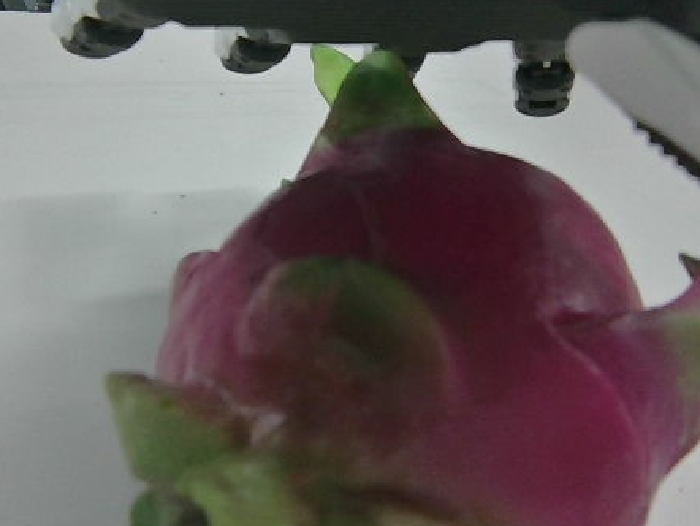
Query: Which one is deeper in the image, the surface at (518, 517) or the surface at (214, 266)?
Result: the surface at (214, 266)
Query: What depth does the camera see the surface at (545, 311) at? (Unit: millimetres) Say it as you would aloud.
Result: one hundred thirteen millimetres
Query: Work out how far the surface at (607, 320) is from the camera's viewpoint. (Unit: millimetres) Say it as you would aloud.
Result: one hundred seventeen millimetres
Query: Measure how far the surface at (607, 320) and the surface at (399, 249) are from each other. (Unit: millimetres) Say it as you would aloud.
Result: thirty-four millimetres
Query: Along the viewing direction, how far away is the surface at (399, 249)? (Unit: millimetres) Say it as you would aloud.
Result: one hundred seventeen millimetres
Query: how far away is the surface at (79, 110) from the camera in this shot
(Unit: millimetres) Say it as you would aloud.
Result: three hundred forty-nine millimetres
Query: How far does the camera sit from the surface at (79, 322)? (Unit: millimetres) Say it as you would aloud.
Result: two hundred thirty-three millimetres
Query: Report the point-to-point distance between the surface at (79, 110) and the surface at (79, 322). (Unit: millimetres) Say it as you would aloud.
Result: one hundred fifty-five millimetres
